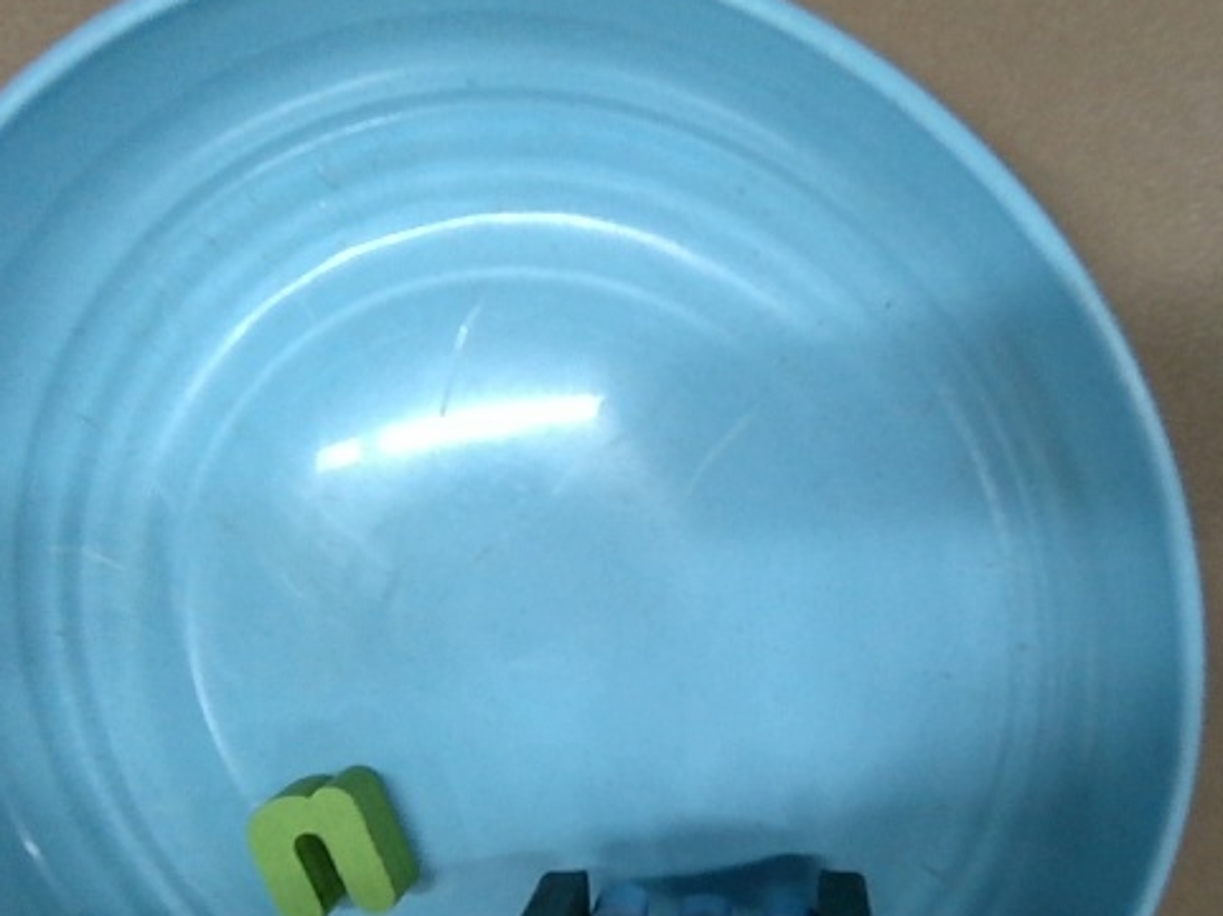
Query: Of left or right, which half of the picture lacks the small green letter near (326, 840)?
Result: right
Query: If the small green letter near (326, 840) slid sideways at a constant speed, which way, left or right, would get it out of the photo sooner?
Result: left
